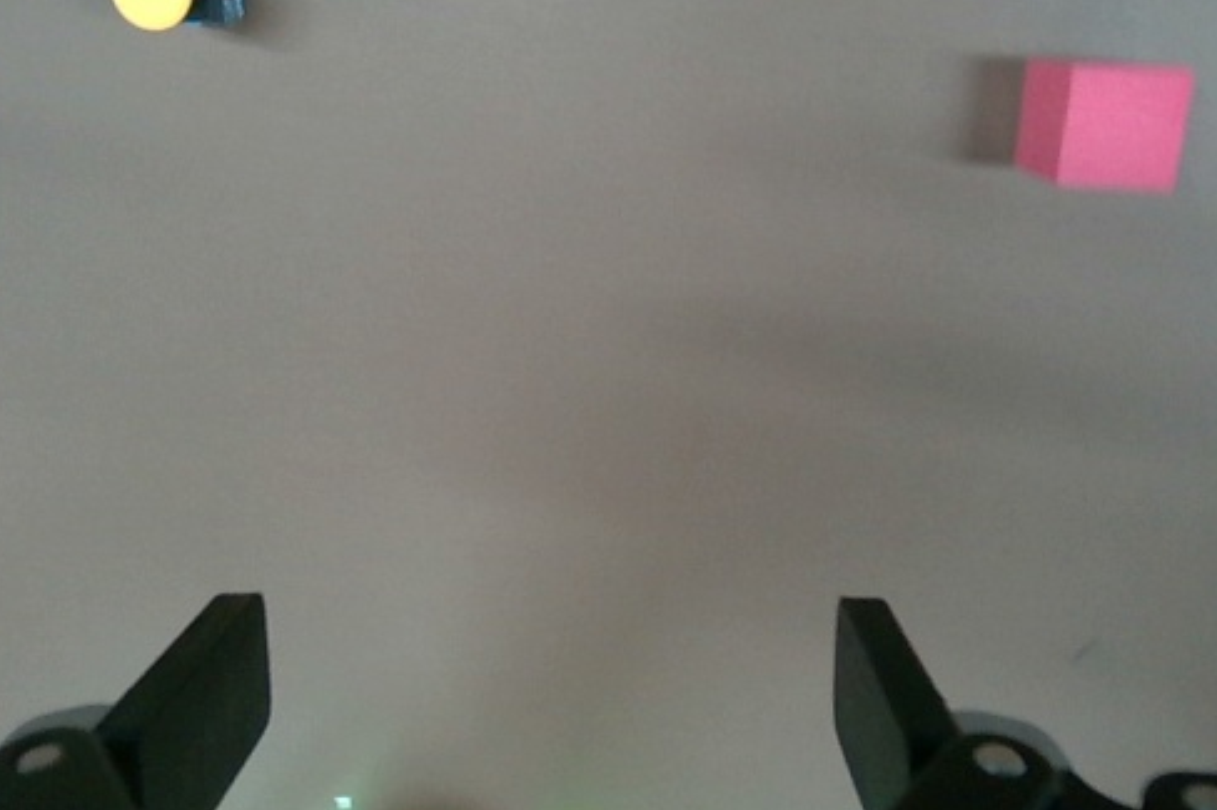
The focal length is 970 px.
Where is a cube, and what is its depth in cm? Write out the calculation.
Position in the image: (1098, 120)
Edges: (1099, 187), (1109, 60)
Size in pixels = sqrt((1109 - 1099)**2 + (187 - 60)**2) = 127 px
Real size ~ 6.2 cm
Distance = focal length * real size / size in pixels = 970 * 6.2 / 127 = 47.4 cm
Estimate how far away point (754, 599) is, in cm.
62.8
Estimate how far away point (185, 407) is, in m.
0.605
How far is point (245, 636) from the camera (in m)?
0.144
